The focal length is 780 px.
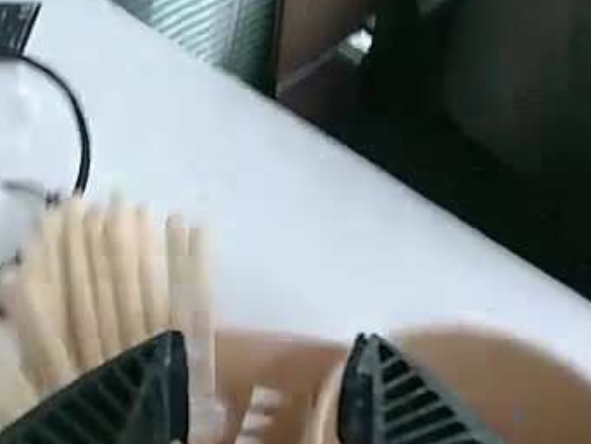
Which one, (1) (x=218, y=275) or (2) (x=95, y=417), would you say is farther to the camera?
(1) (x=218, y=275)

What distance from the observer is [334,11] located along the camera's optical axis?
1207mm

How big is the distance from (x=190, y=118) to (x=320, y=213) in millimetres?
107

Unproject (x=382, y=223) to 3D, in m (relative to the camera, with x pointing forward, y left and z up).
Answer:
(0.468, -0.051, -0.001)

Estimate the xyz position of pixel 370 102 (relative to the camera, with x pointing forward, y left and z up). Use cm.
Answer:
(75.6, -7.1, 11.4)

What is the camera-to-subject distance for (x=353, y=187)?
484mm

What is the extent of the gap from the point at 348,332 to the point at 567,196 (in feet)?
0.994

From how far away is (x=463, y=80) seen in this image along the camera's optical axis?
2.126 ft

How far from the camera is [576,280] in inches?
26.57

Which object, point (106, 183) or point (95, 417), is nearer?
point (95, 417)

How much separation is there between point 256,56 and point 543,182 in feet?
2.358

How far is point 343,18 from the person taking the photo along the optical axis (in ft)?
4.053

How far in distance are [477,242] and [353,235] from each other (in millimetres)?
77

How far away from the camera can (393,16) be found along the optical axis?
0.674 meters

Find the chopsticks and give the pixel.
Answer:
[114, 279]

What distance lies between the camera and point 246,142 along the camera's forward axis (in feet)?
1.608

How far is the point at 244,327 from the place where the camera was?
39.5cm
